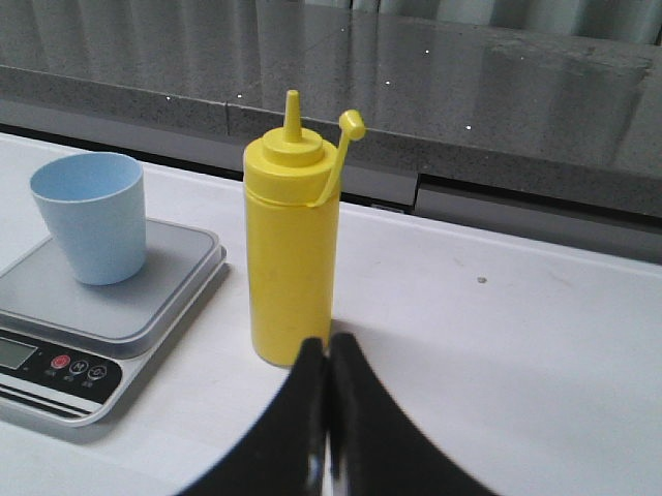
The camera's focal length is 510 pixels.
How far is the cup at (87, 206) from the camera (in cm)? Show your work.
Actual span ≈ 10.2 cm
Edge pixels: (84, 152), (93, 284)
Apparent span = √((93 - 84)² + (284 - 152)²) = 132 px
Distance = focal length × actual span / apparent span = 510 × 10.2 / 132 = 39.4 cm
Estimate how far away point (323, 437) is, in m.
0.083
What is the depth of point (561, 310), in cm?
45.8
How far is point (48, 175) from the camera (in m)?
0.372
